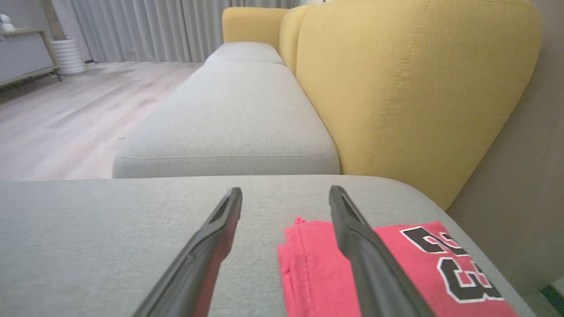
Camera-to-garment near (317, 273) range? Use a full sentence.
The garment near (317, 273) lies at roughly 199 mm from the camera.
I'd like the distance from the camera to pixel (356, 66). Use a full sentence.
In this image, the depth of pixel (356, 66) is roughly 501 mm.
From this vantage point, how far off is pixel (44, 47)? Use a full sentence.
In this image, the depth of pixel (44, 47) is roughly 1975 mm.
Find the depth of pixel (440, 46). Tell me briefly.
The distance between the lens and pixel (440, 46) is 346 mm.
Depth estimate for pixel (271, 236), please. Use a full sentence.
Seen from the camera, pixel (271, 236) lies at a depth of 262 mm.
